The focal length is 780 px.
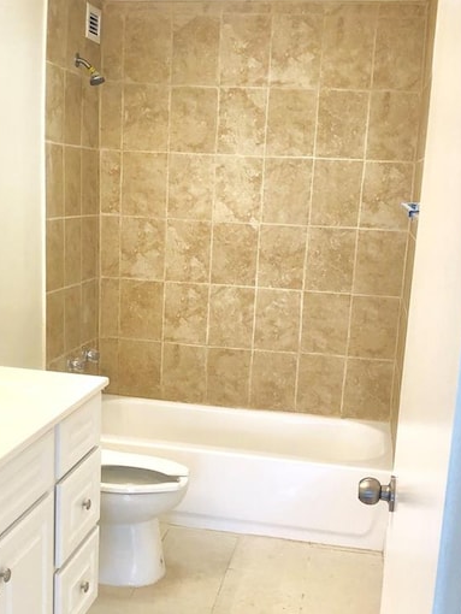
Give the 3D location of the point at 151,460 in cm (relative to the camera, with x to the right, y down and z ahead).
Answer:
(-31, 60, 300)

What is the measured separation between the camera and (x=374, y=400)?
379 cm

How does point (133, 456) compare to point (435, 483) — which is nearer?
point (435, 483)

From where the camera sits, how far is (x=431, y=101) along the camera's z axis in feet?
4.44

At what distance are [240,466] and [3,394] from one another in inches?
52.8

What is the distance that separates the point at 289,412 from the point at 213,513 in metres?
0.77

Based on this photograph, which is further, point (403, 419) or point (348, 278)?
point (348, 278)

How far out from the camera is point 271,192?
12.3 feet

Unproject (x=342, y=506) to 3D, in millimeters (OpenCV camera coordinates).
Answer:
(464, 825, 3208)

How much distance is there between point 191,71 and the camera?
12.2 feet

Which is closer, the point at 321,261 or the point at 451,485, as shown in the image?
the point at 451,485

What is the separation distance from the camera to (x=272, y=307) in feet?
12.5

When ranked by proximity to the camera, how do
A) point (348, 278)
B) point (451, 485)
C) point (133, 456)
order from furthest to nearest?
point (348, 278), point (133, 456), point (451, 485)

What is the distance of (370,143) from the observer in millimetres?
3612

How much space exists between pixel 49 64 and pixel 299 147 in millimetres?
1164

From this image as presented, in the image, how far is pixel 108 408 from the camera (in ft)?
12.7

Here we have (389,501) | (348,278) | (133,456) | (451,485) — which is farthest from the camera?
(348,278)

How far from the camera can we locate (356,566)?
10.1 feet

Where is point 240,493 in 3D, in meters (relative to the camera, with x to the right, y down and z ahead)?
(0.04, 0.79, 3.28)

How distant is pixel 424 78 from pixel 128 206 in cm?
146

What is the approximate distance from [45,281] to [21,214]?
1.11 feet

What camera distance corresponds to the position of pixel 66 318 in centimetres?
352

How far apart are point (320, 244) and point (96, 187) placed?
43.7 inches
